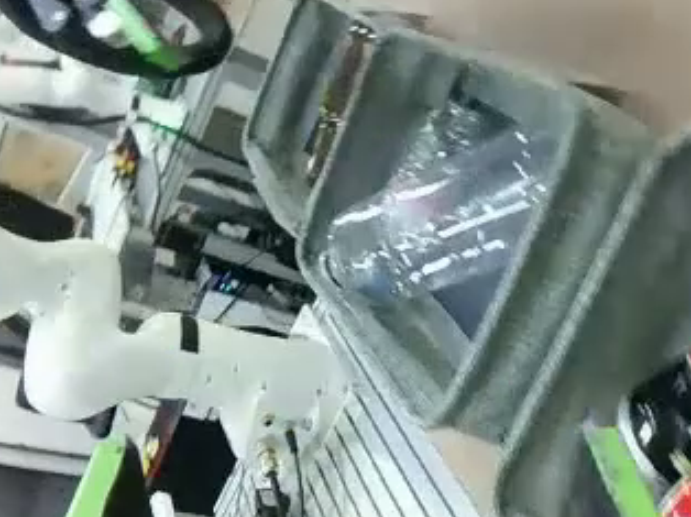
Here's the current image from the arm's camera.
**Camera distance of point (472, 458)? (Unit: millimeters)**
~551 mm.

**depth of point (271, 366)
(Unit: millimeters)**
~1045 mm.

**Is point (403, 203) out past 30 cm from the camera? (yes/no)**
Yes.

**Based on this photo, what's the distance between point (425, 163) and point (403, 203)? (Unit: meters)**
~0.063 m.

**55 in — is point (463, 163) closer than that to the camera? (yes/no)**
Yes.

